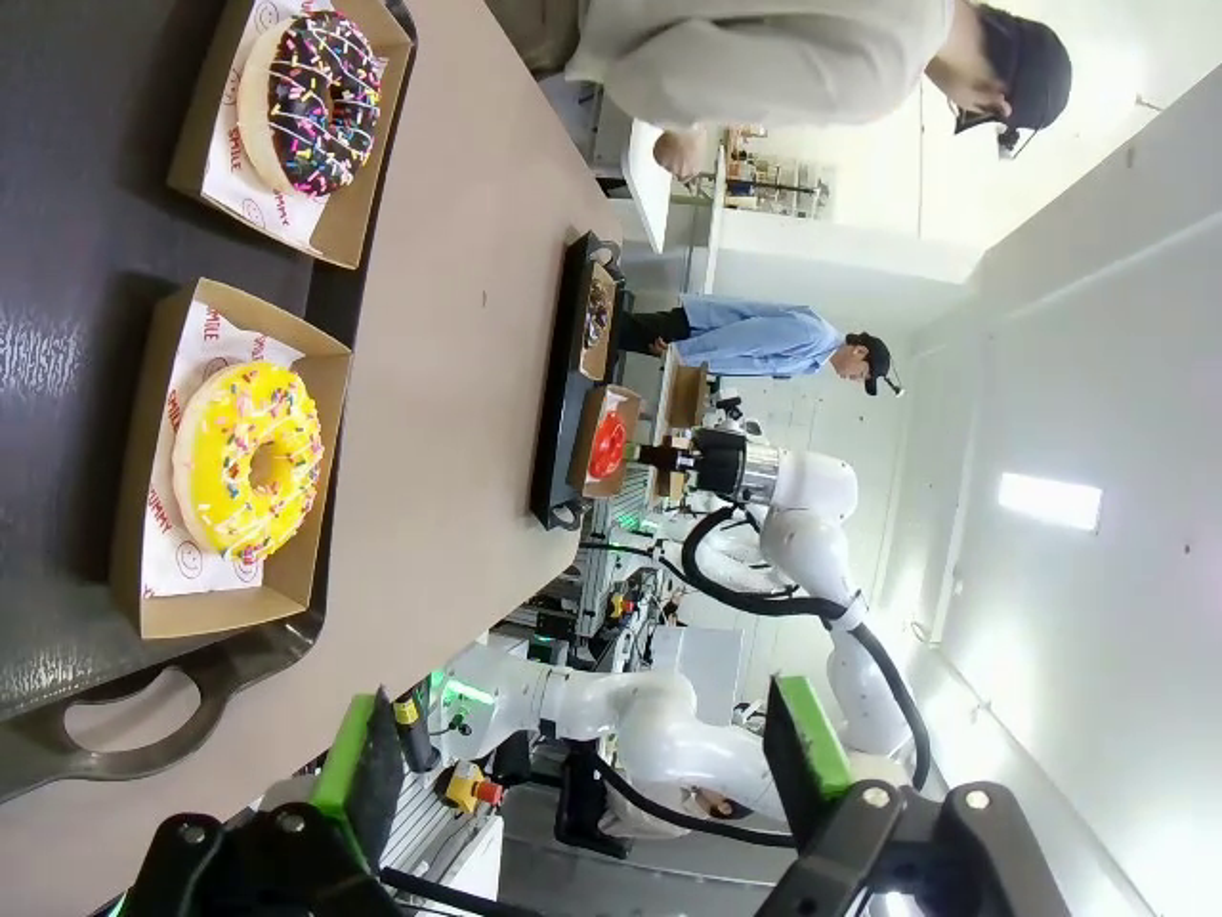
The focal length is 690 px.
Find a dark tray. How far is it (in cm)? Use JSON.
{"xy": [558, 505], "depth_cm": 92.7}
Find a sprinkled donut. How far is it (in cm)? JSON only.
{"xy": [308, 90], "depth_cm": 25.6}
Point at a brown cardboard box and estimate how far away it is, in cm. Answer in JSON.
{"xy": [172, 616], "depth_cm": 26.5}
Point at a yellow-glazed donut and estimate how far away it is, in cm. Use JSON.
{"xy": [256, 405], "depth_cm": 28.3}
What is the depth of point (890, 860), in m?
0.084
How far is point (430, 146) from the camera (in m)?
0.478
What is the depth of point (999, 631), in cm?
317.2
